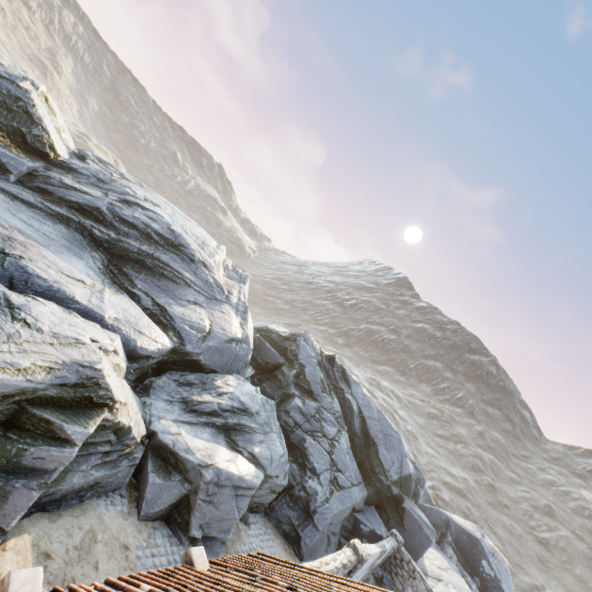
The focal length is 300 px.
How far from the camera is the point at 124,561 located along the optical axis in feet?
25.8

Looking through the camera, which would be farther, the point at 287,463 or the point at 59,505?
the point at 287,463

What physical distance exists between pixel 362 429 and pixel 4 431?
18305mm

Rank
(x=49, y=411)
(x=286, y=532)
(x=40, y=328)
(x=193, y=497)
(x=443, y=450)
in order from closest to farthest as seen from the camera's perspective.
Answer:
1. (x=49, y=411)
2. (x=40, y=328)
3. (x=193, y=497)
4. (x=286, y=532)
5. (x=443, y=450)

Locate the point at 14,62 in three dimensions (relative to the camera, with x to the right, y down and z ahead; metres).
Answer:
(-71.94, -59.64, 77.01)

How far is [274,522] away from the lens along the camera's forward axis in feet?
45.5

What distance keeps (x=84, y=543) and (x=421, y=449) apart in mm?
50379

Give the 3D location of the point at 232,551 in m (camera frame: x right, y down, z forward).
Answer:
(-2.31, 9.20, 10.84)

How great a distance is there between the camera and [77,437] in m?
6.57

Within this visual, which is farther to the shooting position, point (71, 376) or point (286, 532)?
point (286, 532)

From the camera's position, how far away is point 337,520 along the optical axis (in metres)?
14.7

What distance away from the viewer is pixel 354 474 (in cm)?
1656

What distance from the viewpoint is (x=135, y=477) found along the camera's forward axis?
10.1 metres

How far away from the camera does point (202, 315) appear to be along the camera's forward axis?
49.9 feet

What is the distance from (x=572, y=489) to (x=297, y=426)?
84231 mm

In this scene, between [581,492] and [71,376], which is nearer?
[71,376]

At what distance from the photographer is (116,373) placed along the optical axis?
921 centimetres

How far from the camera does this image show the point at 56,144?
612 inches

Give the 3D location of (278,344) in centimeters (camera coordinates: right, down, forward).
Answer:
(-135, 372, 2279)

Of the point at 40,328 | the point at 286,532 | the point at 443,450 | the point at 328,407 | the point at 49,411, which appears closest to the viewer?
the point at 49,411

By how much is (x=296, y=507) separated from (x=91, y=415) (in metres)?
11.2

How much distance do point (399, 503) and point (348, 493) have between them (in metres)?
4.64

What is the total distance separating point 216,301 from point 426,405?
66441 millimetres
